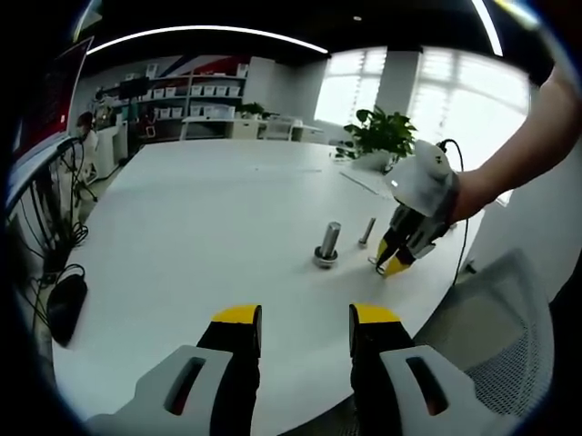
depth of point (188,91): 3519 mm
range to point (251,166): 613 mm
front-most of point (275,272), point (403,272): point (275,272)
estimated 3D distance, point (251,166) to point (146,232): 428 mm
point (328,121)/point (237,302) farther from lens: point (328,121)
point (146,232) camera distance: 247 mm
